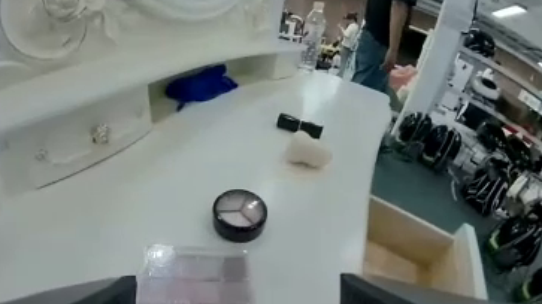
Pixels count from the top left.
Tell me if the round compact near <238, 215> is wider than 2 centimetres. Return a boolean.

True

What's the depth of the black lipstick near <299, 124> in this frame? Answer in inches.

13.7 inches.

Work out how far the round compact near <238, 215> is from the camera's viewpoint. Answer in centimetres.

19.2 centimetres.

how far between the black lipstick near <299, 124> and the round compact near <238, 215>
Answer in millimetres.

214 millimetres.

